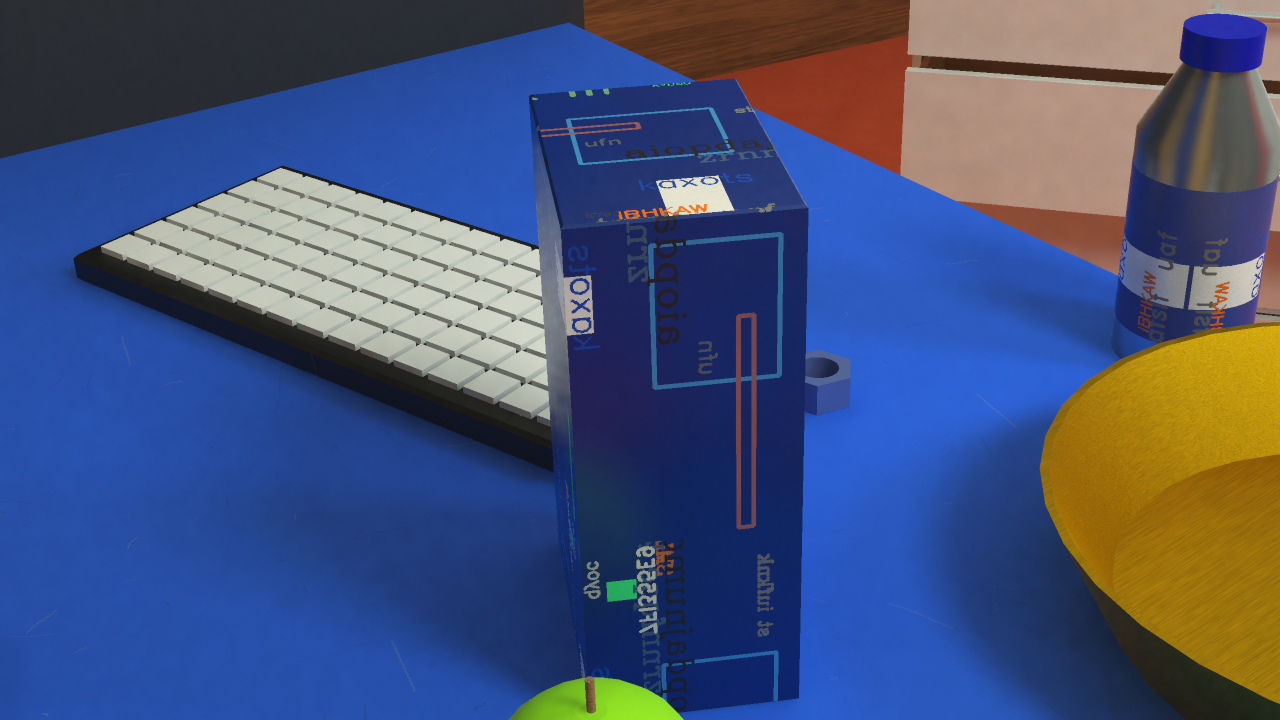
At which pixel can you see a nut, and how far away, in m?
(826, 382), 0.661 m

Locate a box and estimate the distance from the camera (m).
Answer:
(675, 386), 0.459 m

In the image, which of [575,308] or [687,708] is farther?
[687,708]

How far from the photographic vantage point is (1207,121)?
634 millimetres

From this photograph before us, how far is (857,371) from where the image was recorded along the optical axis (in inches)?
27.35

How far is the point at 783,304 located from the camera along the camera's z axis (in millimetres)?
451

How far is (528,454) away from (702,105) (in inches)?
7.27

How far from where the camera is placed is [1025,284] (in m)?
0.758

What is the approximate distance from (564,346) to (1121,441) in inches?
9.28

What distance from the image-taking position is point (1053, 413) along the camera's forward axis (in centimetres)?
66.1

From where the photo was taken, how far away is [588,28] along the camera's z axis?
10.435 ft

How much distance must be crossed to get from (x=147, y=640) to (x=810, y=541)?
0.226m

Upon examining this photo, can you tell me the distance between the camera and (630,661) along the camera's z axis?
1.650ft

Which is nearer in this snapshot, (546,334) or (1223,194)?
(546,334)

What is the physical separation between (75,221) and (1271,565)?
1.932 ft

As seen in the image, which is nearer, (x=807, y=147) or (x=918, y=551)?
(x=918, y=551)

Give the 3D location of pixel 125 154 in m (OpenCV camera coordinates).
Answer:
(-0.283, -0.113, 0.927)

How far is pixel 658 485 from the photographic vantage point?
474 millimetres

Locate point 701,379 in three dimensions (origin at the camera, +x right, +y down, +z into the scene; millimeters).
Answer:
(17, 5, 459)
